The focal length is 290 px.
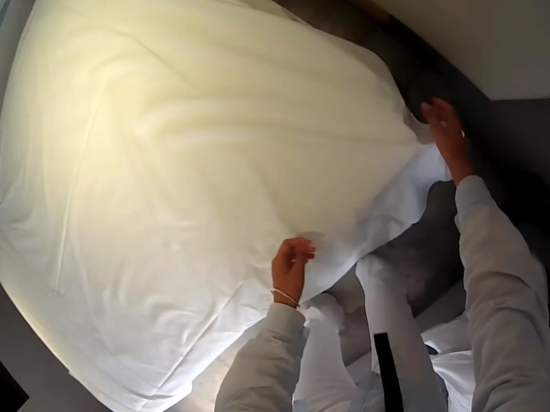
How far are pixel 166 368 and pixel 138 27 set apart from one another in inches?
39.34

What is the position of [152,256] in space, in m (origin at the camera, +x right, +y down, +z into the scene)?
(-0.307, 0.122, 0.681)

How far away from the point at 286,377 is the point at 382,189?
0.36 meters

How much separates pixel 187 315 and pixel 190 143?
0.44 metres

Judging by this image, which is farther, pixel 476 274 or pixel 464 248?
pixel 464 248

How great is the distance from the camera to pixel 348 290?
1.22 meters

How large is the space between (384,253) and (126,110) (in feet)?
2.88

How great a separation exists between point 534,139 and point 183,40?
1.12 meters

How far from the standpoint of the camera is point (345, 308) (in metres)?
1.29

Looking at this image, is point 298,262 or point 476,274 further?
point 298,262

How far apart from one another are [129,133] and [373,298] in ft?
2.40

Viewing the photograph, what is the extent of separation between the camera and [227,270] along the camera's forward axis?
63.2 cm

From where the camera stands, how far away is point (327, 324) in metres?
0.85

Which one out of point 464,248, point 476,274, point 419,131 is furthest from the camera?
point 419,131

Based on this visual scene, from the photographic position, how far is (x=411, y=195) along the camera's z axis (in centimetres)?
75.0

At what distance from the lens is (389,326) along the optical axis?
593 millimetres

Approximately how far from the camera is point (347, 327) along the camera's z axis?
134.5cm

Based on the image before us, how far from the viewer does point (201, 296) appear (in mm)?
682

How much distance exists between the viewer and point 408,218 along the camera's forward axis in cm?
81.9

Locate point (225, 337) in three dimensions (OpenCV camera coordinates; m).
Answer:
(-0.134, 0.339, 0.706)

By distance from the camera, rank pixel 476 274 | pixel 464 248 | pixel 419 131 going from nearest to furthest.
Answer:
pixel 476 274, pixel 464 248, pixel 419 131

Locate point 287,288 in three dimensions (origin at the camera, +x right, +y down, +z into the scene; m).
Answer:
(0.020, 0.137, 0.473)
